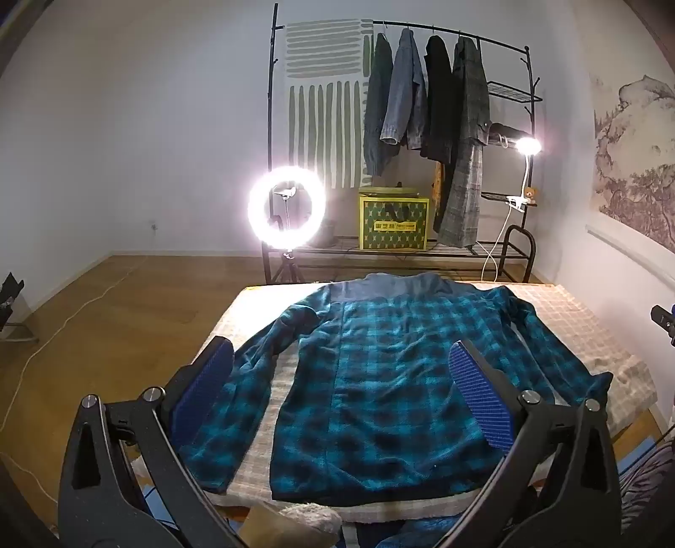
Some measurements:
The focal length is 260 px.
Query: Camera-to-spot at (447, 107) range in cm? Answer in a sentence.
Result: Seen from the camera, the spot at (447, 107) lies at a depth of 82.6 centimeters.
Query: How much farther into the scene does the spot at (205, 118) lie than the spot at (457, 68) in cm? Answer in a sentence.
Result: The spot at (205, 118) is farther from the camera than the spot at (457, 68) by 65.8 centimeters.
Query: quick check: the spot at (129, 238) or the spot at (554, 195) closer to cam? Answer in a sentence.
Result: Looking at the spot at (129, 238) and the spot at (554, 195), the camera sits closer to the spot at (554, 195).
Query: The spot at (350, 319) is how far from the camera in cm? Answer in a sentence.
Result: The z-distance from the camera to the spot at (350, 319) is 62.8 centimeters.
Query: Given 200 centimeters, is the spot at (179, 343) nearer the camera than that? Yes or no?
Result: Yes.
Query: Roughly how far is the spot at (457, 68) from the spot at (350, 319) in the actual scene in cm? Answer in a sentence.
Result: The segment joining the spot at (457, 68) and the spot at (350, 319) has a length of 115.2 centimeters.
